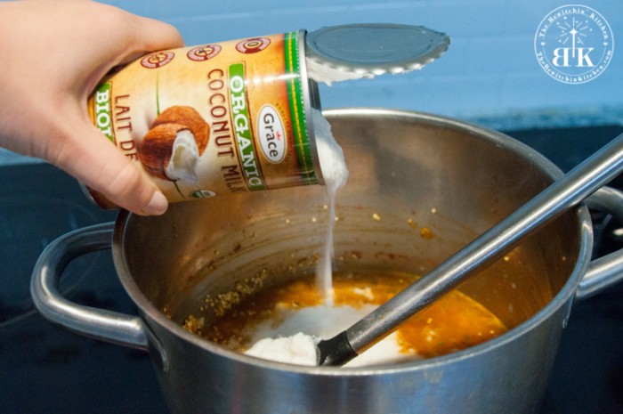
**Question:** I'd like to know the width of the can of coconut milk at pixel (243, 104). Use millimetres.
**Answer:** About 76 mm.

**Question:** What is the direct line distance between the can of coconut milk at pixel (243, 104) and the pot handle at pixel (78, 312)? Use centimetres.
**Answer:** About 13.5 cm.

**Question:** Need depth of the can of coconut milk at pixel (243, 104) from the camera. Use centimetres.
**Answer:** About 50.7 cm.

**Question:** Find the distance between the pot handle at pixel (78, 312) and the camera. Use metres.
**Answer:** About 0.524 m.

